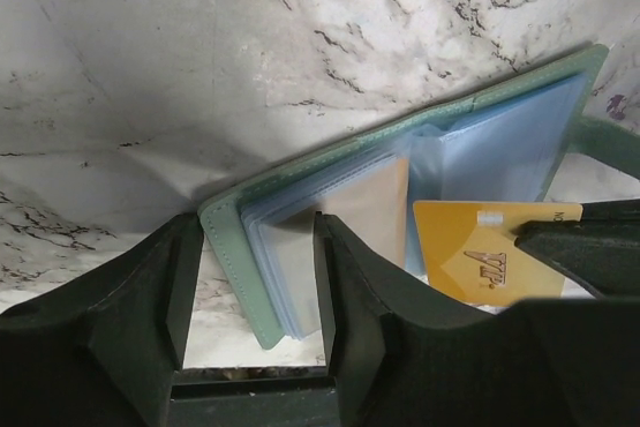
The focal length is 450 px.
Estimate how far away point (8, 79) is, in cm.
10.0
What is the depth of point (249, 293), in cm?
17.6
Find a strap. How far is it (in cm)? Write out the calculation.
Location: (602, 141)
Endpoints: (603, 163), (618, 126)
Span in pixels = √((618 - 603)² + (163 - 126)²) = 40 px
Actual span ≈ 1.7 cm
Distance = focal length · actual span / span in pixels = 450 · 1.7 / 40 = 19.1 cm
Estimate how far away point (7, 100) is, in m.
0.103
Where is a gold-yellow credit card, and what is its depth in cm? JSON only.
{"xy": [474, 263], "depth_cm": 18.6}
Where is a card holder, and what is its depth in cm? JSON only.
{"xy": [220, 211], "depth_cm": 14.7}
